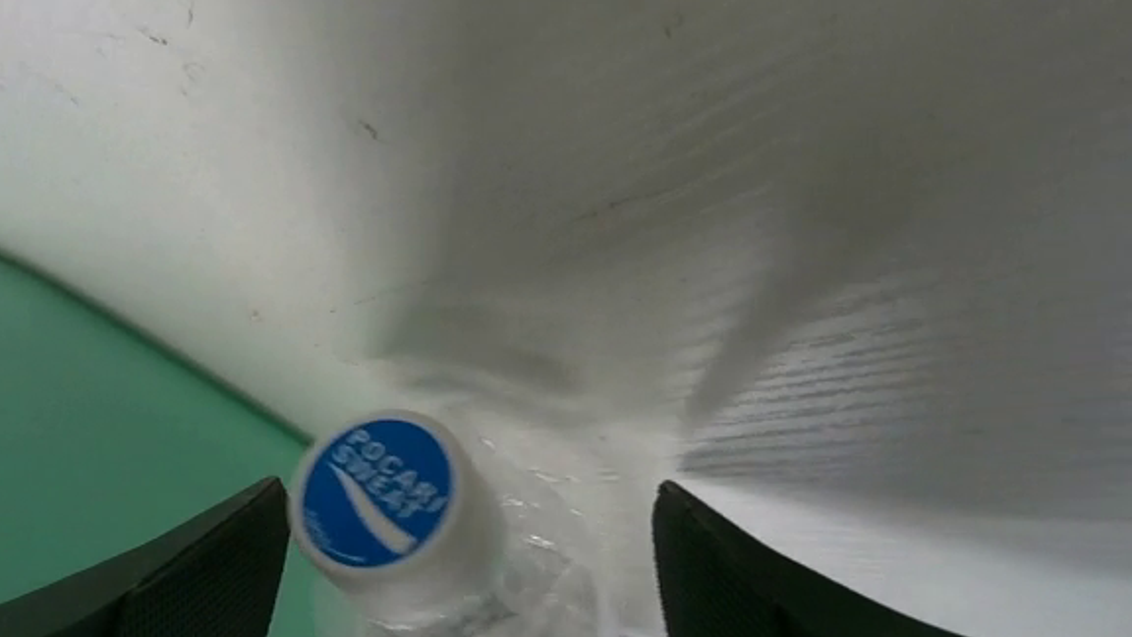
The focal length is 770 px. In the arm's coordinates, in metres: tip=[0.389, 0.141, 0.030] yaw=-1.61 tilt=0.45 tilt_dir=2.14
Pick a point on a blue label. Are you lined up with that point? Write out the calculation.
Blue label: pixel (378, 494)
Going straight down, the gripper lands at: (505, 409)
Error right in the image ≈ -0.006 m
Error up in the image ≈ 0.035 m (measured parallel to the ground, though from here the point appears below the landing spot)
Image right, in the arm's axes = (cos(yaw), sin(yaw)) = (cos(-1.61), sin(-1.61)) = (-0.039, -0.999)
Image up, in the arm's axes = (-sin(yaw), cos(yaw)) = (0.999, -0.039)
Move = error right × image right + error up × image up = -0.006 × (-0.039, -0.999) + 0.035 × (0.999, -0.039) = (0.035, 0.005) m
Target = tip + move = (0.389, 0.141) + (0.035, 0.005) = (0.424, 0.146) m
Distance to move = √(0.035² + 0.005²) = 0.035 m
Lined up (within 0.02 m)? 0.035 ≥ 0.02, so no
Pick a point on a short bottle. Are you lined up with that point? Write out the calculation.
Short bottle: pixel (439, 543)
Going straight down, the gripper lands at: (505, 409)
Error right in the image ≈ 0.005 m (measured parallel to the ground, though from here the point appears left of the landing spot)
Error up in the image ≈ 0.034 m (measured parallel to the ground, though from here the point appears below the landing spot)
Image right, in the arm's axes = (cos(yaw), sin(yaw)) = (cos(-1.61), sin(-1.61)) = (-0.039, -0.999)
Image up, in the arm's axes = (-sin(yaw), cos(yaw)) = (0.999, -0.039)
Move = error right × image right + error up × image up = 0.005 × (-0.039, -0.999) + 0.034 × (0.999, -0.039) = (0.034, -0.006) m
Target = tip + move = (0.389, 0.141) + (0.034, -0.006) = (0.423, 0.135) m
Distance to move = √(0.034² + (-0.006)²) = 0.035 m
Lined up (within 0.02 m)? 0.035 ≥ 0.02, so no
